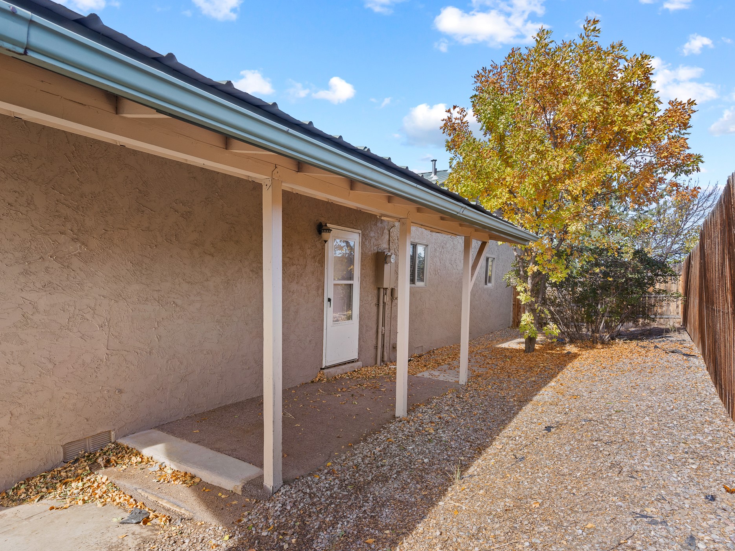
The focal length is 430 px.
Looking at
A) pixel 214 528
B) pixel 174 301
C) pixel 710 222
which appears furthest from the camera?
pixel 710 222

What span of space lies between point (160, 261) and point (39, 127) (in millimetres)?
1386

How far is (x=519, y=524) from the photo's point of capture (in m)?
2.78

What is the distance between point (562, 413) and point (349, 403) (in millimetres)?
2491

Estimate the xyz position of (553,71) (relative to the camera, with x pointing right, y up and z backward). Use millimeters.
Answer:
(3391, 3719, -7921)

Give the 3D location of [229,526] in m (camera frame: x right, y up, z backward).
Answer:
(-0.87, -1.58, -2.71)

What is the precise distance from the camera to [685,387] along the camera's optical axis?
230 inches

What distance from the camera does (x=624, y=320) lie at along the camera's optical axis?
9.95 m

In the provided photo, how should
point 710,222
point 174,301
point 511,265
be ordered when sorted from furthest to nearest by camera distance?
point 511,265 → point 710,222 → point 174,301

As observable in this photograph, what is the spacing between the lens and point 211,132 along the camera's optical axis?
2.60 metres

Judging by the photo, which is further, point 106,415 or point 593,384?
point 593,384

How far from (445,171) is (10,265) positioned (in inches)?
582

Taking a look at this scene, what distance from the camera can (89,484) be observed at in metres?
3.15

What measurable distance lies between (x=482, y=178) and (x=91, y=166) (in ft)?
21.9

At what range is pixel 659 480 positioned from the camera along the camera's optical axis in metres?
3.30

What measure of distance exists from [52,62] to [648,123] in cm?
854

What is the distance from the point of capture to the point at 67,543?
8.19ft

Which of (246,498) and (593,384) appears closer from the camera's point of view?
(246,498)

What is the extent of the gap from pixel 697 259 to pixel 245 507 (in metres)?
8.28

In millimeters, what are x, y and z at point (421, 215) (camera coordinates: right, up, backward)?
(639, 706, -5096)

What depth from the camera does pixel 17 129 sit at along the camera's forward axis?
3054 millimetres

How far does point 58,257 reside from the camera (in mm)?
3293

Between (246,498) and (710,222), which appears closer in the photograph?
(246,498)
